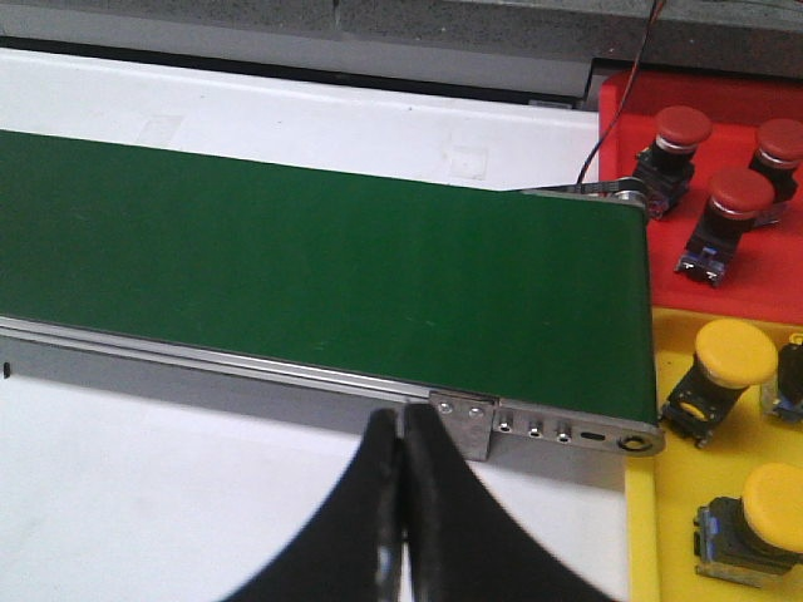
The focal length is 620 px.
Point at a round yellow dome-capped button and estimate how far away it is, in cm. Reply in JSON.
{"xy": [737, 354], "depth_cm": 30.8}
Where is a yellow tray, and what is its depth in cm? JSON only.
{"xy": [670, 483], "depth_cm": 34.6}
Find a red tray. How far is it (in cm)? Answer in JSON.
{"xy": [759, 289], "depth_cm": 42.7}
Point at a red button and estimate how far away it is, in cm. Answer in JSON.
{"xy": [684, 126], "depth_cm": 41.9}
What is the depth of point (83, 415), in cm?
38.6
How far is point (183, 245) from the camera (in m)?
0.376
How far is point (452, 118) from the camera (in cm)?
56.0
